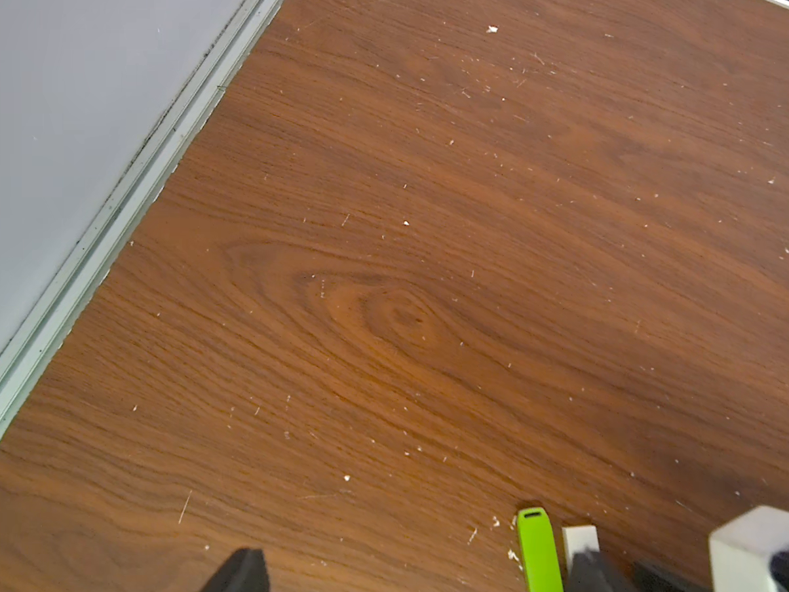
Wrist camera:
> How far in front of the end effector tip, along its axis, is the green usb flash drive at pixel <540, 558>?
9.3 centimetres along the approach axis.
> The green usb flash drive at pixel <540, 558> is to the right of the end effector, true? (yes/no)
yes
